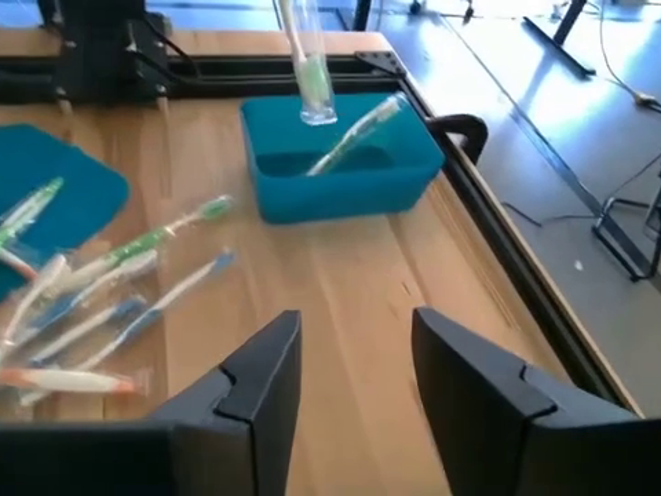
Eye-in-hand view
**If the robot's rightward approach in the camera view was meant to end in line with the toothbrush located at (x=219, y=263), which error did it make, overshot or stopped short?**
overshot

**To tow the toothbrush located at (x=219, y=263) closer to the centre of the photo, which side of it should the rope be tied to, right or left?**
right

